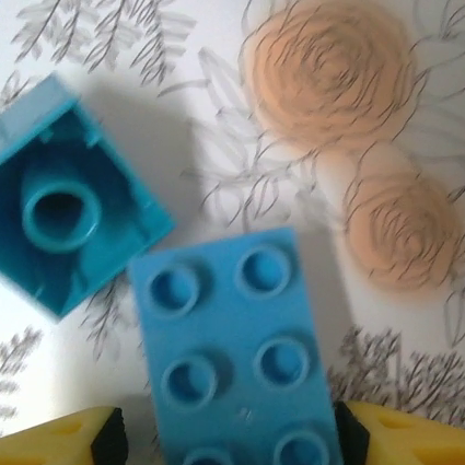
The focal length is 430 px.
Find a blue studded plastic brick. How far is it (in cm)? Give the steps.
Location: (244, 410)
Edge pixels: (156, 408), (323, 374)
Span in the image = sqrt((323 - 156)^2 + (408 - 374)^2) = 170 px
Physical span: about 3.0 cm
Distance from the camera = focal length * physical span / span in the image = 430 * 3.0 / 170 = 7.6 cm
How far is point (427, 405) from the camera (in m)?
0.094
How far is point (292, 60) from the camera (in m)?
0.101
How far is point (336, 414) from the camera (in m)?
0.093
